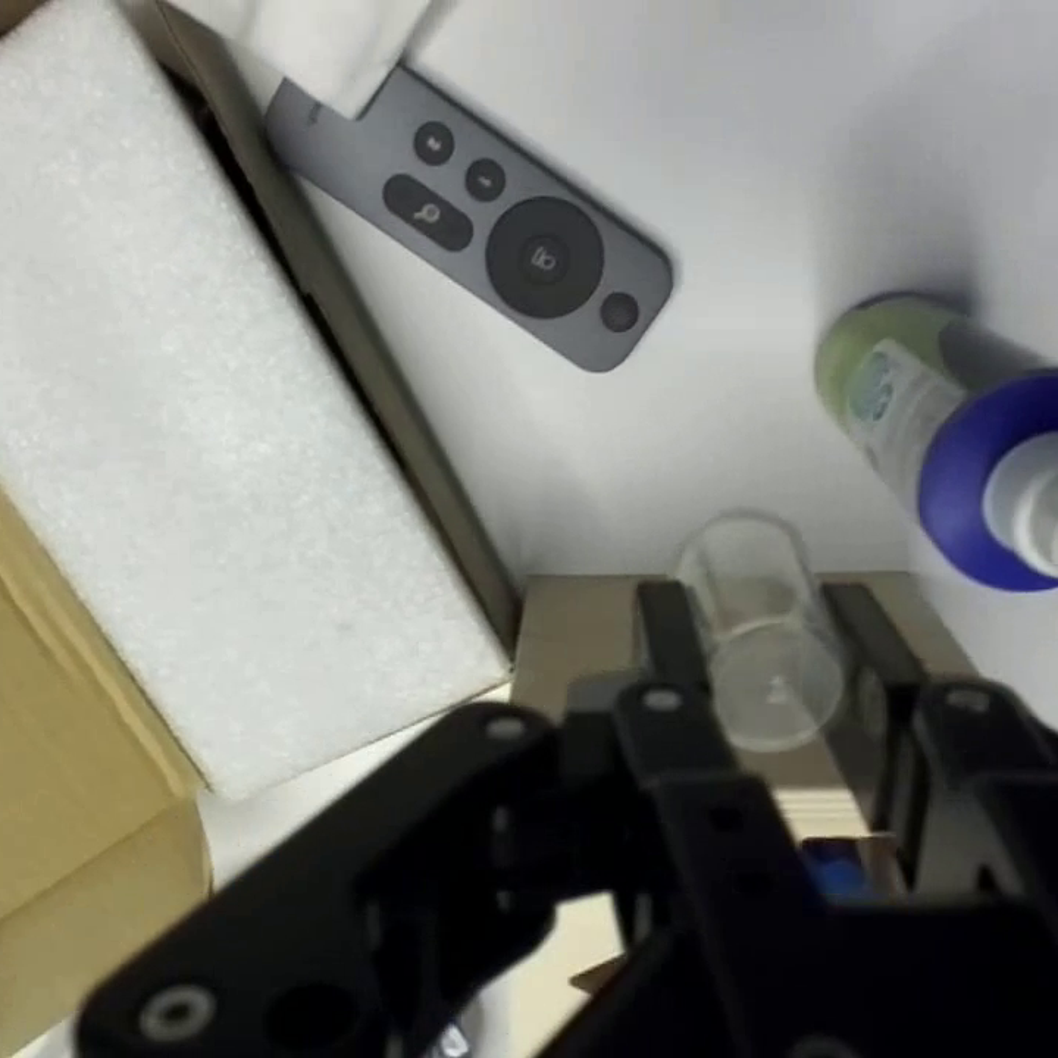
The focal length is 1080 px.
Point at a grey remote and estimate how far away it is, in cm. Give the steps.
Pixel: (416, 166)
Edges: (352, 120), (648, 325)
Apparent size = √((648 − 352)² + (325 − 120)²) = 360 px
Actual size ≈ 11.5 cm
Distance = focal length × actual size / apparent size = 1080 × 11.5 / 360 = 34.5 cm
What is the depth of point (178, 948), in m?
0.088
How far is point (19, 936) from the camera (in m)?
0.358
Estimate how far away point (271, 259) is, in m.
0.320
